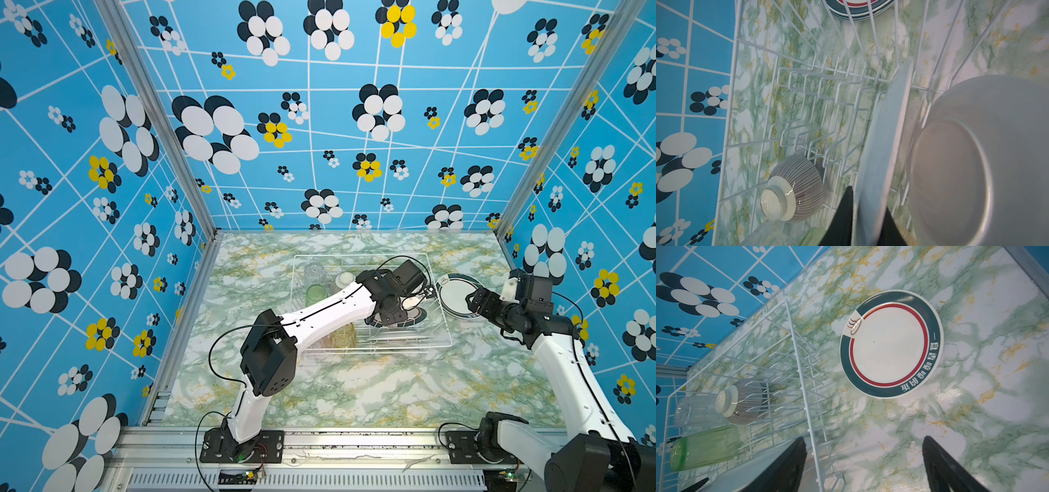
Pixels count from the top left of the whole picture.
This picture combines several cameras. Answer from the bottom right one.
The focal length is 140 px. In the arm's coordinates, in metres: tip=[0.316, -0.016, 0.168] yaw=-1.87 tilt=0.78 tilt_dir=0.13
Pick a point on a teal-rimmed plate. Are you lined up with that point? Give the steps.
Teal-rimmed plate: pixel (890, 344)
Going straight down, the gripper lands at: (897, 416)
Error right in the image ≈ -0.002 m
Error up in the image ≈ 0.118 m
Image right, in the arm's axes = (cos(yaw), sin(yaw)) = (cos(-1.87), sin(-1.87)) = (-0.295, -0.956)
Image up, in the arm's axes = (-sin(yaw), cos(yaw)) = (0.956, -0.295)
Move = error right × image right + error up × image up = -0.002 × (-0.295, -0.956) + 0.118 × (0.956, -0.295) = (0.113, -0.033) m
Goal = tip + move = (0.316, -0.016) + (0.113, -0.033) = (0.429, -0.049) m
Distance to move = √(0.113² + (-0.033)²) = 0.118 m
Lined up (within 0.02 m)? 0.118 ≥ 0.02, so no
